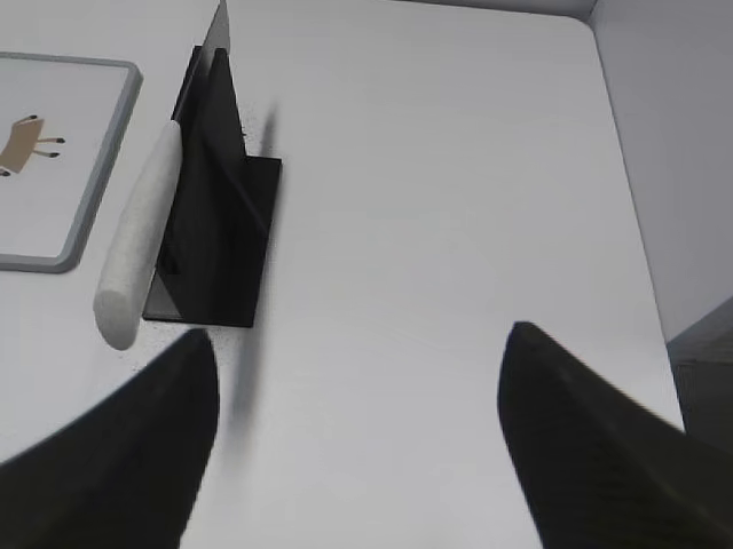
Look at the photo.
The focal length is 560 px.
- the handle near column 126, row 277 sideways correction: left: 106 millimeters
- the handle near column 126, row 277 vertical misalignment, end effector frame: down: 43 millimeters
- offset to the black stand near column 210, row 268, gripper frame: left: 100 millimeters, down: 95 millimeters, forward: 249 millimeters
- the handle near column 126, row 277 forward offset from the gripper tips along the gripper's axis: 133 millimeters
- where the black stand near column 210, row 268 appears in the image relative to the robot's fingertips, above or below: above
